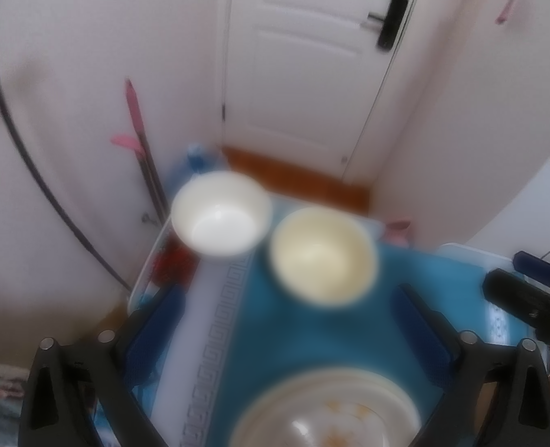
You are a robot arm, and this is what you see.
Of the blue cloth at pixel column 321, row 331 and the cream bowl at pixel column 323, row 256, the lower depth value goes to the blue cloth.
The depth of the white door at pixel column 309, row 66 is 91.3 cm.
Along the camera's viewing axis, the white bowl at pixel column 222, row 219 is 29.5 cm out.
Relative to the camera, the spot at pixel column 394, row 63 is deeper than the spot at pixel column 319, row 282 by 50.1 cm.
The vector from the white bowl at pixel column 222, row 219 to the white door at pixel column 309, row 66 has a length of 93.1 cm.
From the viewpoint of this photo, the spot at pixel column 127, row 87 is 32.9 cm away.
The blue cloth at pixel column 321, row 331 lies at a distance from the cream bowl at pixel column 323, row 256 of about 8.8 cm.
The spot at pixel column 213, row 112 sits 120.3 cm from the camera.
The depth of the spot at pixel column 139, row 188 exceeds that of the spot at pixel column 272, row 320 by 61.2 cm.
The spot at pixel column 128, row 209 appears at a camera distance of 83.4 cm.
